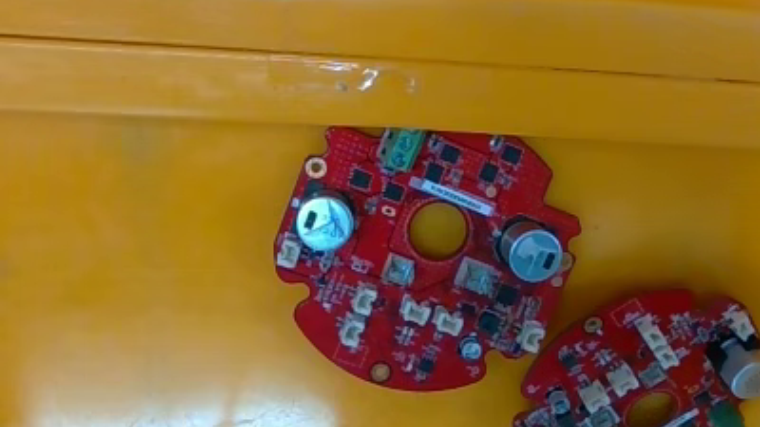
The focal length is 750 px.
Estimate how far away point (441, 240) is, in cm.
23.6
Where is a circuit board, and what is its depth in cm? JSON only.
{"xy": [346, 224], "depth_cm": 21.9}
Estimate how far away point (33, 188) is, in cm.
22.4
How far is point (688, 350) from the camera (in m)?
0.25
